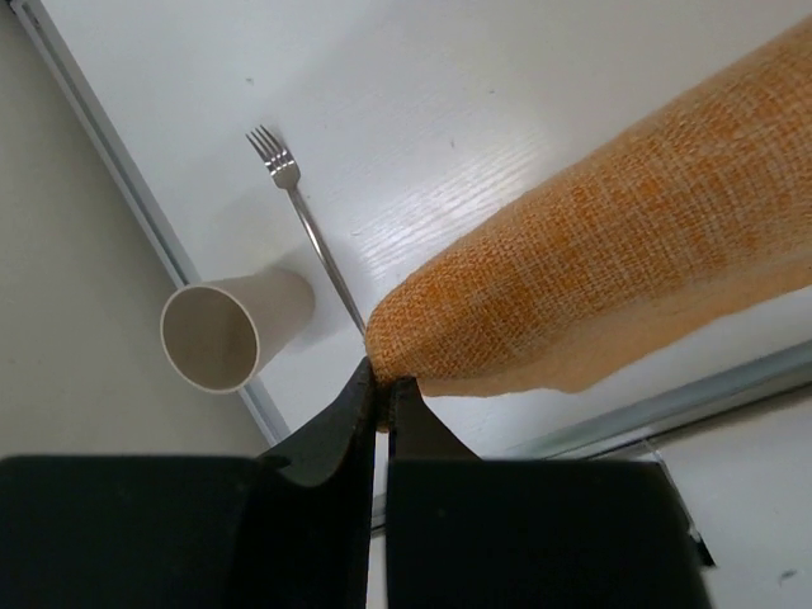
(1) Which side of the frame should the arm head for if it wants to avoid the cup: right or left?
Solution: right
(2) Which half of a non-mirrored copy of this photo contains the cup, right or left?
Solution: left
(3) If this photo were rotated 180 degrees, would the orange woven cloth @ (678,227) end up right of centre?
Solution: no
